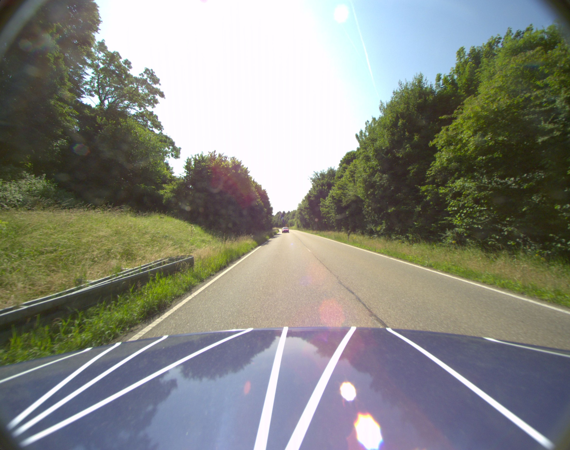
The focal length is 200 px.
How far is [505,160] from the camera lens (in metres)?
6.40

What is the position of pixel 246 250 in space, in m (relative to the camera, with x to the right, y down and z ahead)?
(-2.46, 1.41, 12.35)

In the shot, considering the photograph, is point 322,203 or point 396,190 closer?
point 396,190

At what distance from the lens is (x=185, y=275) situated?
5.77 metres

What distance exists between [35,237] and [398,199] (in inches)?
600

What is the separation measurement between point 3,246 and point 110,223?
4.83 m

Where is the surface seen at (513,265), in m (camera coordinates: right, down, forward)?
(6.59, 1.10, 5.81)

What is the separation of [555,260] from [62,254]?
13.6 m

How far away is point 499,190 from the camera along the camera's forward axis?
631cm

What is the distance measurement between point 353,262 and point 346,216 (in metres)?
15.9

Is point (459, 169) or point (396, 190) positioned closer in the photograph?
point (459, 169)

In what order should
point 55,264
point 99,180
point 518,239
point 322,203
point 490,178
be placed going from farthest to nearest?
point 322,203 > point 99,180 > point 490,178 > point 518,239 > point 55,264

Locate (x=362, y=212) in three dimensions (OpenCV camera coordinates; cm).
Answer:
(771, -153, 2032)

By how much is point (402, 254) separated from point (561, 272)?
14.1 feet

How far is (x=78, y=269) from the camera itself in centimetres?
558

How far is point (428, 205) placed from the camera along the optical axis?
10133 millimetres

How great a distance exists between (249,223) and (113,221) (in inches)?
799

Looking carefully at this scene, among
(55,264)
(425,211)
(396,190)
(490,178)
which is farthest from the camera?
(396,190)

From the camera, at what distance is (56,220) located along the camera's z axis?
7180 mm

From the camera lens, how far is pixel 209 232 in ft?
58.9

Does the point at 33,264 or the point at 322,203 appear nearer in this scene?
the point at 33,264

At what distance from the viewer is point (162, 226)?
473 inches

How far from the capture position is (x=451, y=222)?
8471 mm
